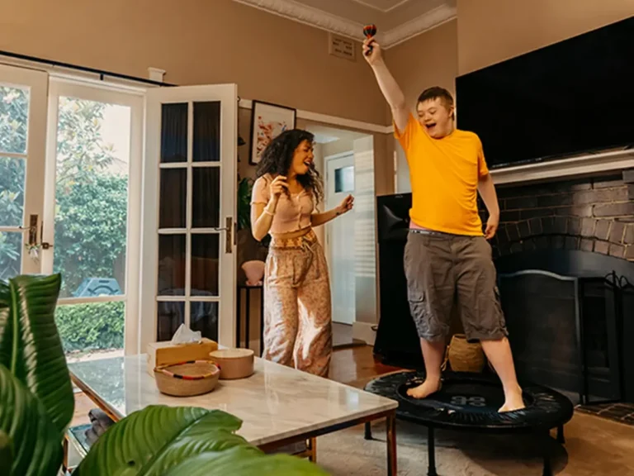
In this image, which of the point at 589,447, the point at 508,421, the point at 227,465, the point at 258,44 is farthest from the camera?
the point at 258,44

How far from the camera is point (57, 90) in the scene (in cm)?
304

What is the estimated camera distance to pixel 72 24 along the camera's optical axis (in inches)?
119

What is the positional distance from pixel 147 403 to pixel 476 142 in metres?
1.57

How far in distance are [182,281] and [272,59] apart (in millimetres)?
1943

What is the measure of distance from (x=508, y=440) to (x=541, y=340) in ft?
3.55

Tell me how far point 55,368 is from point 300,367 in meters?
1.54

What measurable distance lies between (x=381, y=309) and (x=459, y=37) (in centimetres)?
210

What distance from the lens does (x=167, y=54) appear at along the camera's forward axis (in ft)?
11.1

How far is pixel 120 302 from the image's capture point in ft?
10.7

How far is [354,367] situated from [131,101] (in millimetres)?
2471

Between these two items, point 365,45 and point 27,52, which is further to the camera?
point 27,52

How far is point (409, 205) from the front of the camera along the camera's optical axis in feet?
11.8

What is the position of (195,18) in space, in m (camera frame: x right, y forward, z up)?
(-0.89, 3.51, 1.61)

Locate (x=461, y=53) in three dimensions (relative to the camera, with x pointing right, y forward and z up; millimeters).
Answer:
(1048, 3477, 1343)

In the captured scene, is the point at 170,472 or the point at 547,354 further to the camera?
the point at 547,354

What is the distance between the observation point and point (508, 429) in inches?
63.4

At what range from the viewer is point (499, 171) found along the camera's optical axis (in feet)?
10.1

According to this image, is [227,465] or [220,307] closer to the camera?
[227,465]

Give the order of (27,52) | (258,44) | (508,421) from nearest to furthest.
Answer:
(508,421) < (27,52) < (258,44)

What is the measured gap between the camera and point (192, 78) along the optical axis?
348 centimetres

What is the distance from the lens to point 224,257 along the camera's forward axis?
322 centimetres

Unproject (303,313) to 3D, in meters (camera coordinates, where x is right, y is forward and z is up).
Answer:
(-0.06, 2.06, -0.33)
